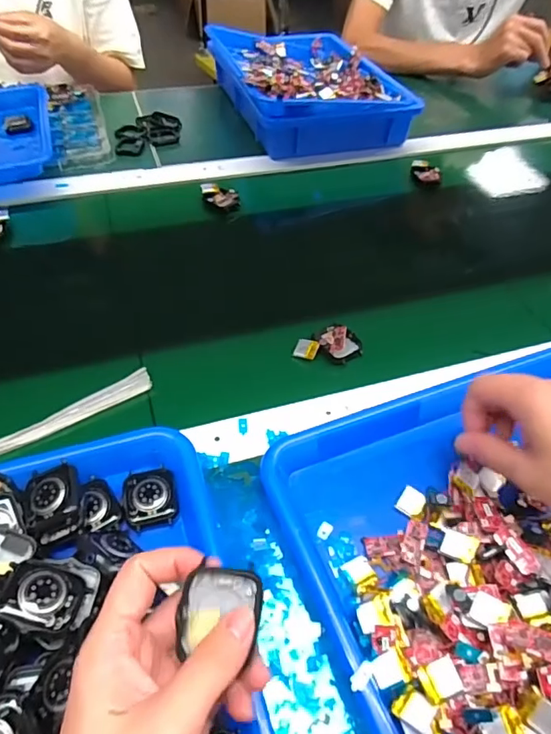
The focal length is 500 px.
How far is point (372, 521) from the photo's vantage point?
366 millimetres

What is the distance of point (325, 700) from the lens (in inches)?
11.69

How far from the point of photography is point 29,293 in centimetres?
111.8

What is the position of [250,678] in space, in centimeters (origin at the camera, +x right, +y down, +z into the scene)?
(-1.2, 14.4, 22.9)

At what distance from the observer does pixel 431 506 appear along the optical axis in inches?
14.27

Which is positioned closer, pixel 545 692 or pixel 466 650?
pixel 545 692

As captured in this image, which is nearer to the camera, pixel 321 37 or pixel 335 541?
pixel 335 541

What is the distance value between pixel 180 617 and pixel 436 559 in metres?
0.19

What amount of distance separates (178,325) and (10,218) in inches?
22.22

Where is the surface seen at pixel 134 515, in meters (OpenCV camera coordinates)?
(-0.099, 0.105, 0.350)

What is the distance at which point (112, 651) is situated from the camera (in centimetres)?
21.3

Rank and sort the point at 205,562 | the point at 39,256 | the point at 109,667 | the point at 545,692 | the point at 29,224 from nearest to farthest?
the point at 109,667, the point at 205,562, the point at 545,692, the point at 29,224, the point at 39,256

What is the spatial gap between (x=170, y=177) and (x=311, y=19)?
2.03 m

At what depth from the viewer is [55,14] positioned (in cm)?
82.2

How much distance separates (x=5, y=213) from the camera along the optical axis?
22.98 inches

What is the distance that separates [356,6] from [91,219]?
0.71 m

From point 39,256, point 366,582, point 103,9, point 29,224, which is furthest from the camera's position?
point 39,256

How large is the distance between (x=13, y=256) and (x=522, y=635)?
114.8cm

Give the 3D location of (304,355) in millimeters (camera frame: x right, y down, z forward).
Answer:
(28, -11, 471)

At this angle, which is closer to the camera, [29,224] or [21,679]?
[21,679]

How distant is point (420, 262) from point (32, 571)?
113.0 cm

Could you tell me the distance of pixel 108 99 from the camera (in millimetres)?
822

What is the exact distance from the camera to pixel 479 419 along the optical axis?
1.165 feet
